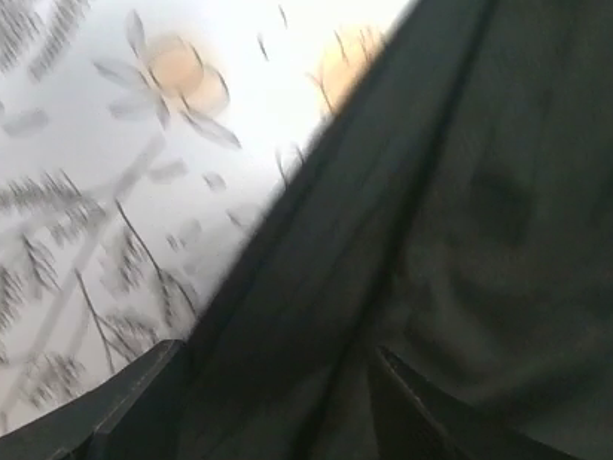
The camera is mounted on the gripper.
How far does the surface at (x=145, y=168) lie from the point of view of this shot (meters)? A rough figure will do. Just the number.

0.13

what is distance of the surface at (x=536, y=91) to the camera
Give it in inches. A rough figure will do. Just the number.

6

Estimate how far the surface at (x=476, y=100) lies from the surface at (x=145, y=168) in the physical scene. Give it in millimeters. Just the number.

77

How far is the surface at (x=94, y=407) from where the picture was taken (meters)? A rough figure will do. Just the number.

0.09

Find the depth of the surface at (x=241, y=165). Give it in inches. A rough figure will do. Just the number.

5

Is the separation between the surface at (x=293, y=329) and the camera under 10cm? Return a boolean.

False

